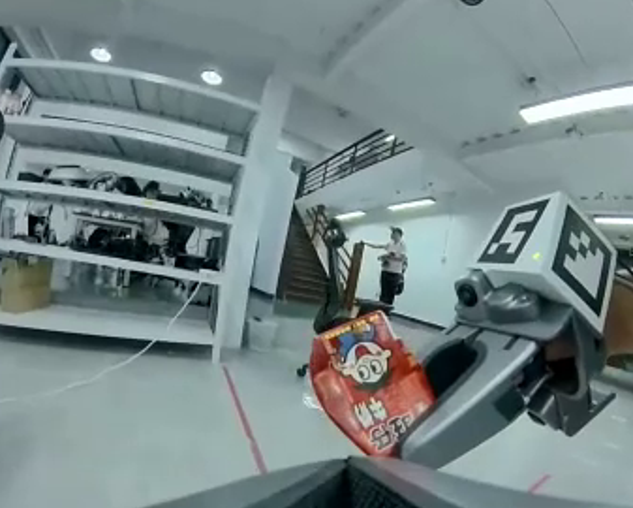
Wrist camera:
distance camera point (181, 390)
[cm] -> About 139.9 centimetres
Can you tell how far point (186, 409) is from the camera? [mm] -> About 1208 millimetres
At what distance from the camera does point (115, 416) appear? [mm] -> About 976 millimetres
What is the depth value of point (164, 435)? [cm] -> About 94.7 centimetres
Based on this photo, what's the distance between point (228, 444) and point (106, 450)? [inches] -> About 19.1 inches
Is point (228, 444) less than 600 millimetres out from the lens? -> No
